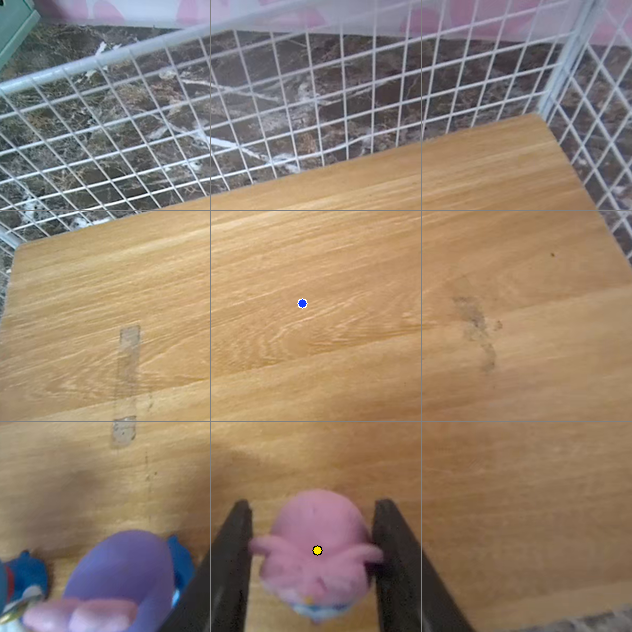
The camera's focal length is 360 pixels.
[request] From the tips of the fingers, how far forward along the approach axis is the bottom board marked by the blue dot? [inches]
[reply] 3.3
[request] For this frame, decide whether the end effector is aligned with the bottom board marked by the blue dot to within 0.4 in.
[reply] no
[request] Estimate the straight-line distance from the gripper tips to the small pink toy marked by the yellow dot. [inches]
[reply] 0.3
